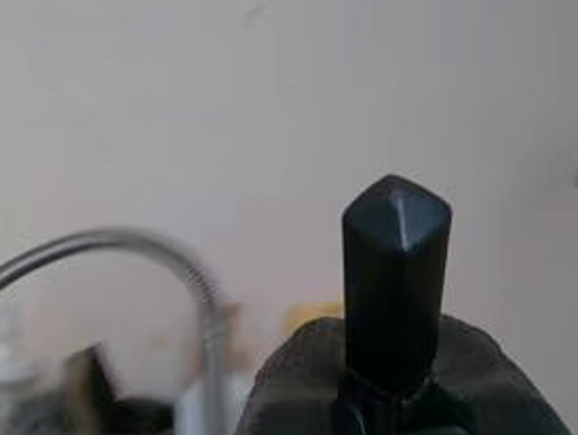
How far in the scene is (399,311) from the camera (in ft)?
0.241

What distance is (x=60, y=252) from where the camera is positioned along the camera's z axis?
23.15 inches

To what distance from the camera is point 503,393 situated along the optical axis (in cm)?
7.3

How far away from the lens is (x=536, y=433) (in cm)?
6.8

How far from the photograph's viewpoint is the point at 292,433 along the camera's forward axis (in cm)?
6.9

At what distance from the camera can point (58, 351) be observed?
0.768m

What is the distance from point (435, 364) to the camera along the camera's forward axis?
0.079 metres
